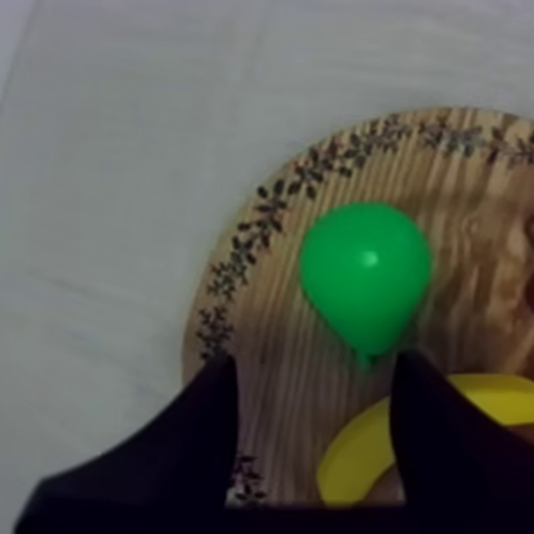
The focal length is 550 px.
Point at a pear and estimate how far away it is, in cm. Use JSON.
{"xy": [365, 273], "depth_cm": 27.3}
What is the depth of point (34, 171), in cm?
39.1
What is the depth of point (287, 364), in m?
0.338
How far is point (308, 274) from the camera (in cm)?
28.8
